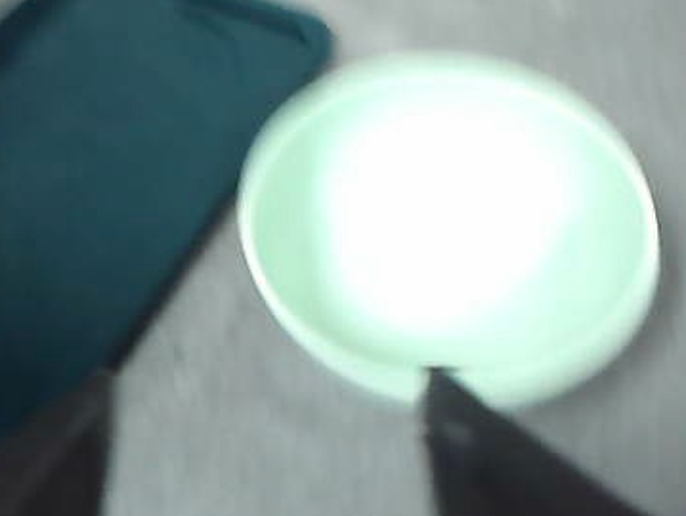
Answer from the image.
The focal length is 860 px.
Q1. So how much further back is point (407,6) than point (635,337), then?
1) 9 cm
2) 15 cm
3) 24 cm
4) 40 cm
A1. 1) 9 cm

Q2. Please compute the straight-line distance between point (258,102) and point (407,6).
1) 6 cm
2) 10 cm
A2. 2) 10 cm

Q3. Say whether point (163,102) is located less than 93 cm from the camera that shot this.
1) No
2) Yes
A3. 2) Yes

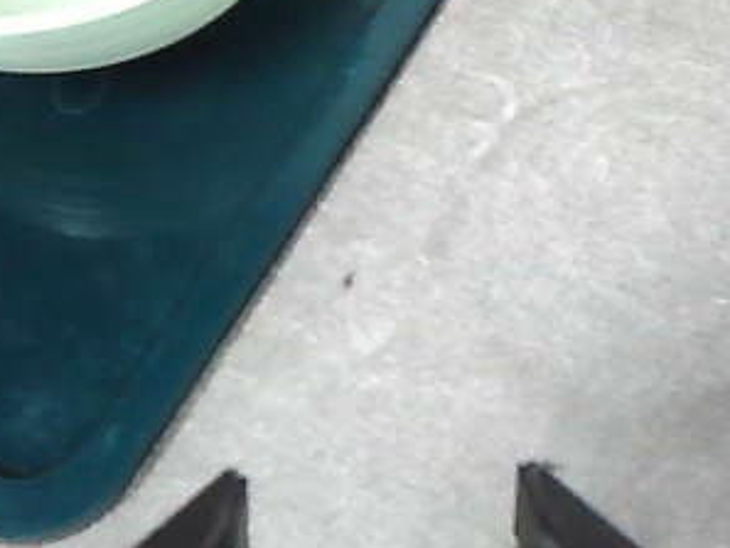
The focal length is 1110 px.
Q4. So how much further back is point (701,124) than point (205,500), then?
1) 14 cm
2) 7 cm
A4. 1) 14 cm

Q5. Please compute the straight-line distance between point (158,25) and point (556,372).
1) 6 cm
2) 3 cm
3) 11 cm
4) 1 cm
A5. 3) 11 cm

Q6. Say whether point (227,163) is located less than 50 cm from the camera that shot this.
1) Yes
2) No
A6. 1) Yes

